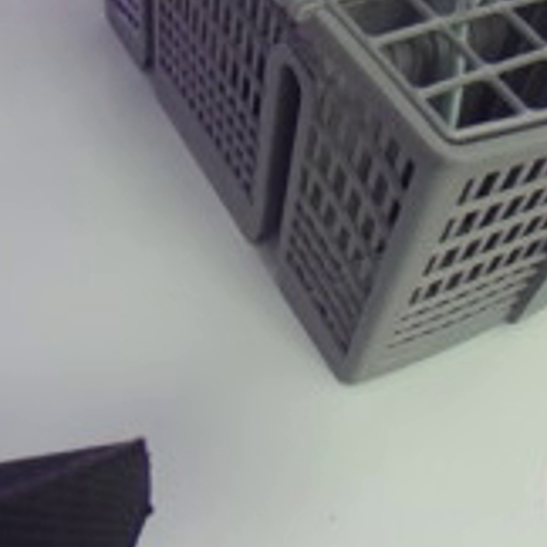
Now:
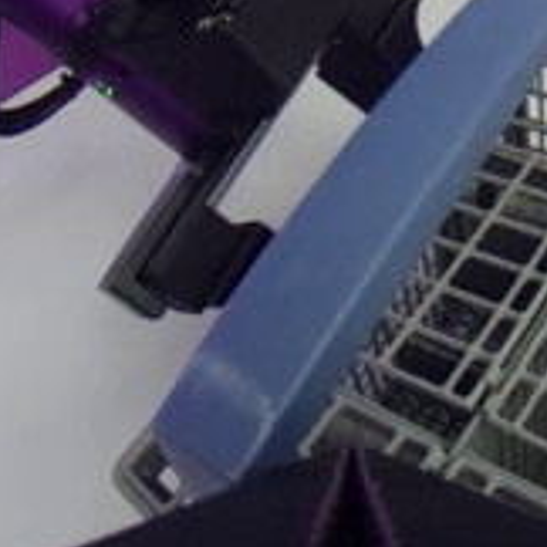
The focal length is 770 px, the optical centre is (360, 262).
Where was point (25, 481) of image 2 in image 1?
out of view
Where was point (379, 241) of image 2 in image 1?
moved
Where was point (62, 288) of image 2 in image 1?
out of view
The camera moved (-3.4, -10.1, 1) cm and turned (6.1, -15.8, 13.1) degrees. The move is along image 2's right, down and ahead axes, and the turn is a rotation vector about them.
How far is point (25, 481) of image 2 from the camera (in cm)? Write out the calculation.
In image 1: out of view, so can't triangulate
Depth ≈ 33.3 cm
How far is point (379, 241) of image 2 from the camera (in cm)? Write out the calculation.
In image 1: it moved, so can't triangulate
Depth ≈ 9.4 cm
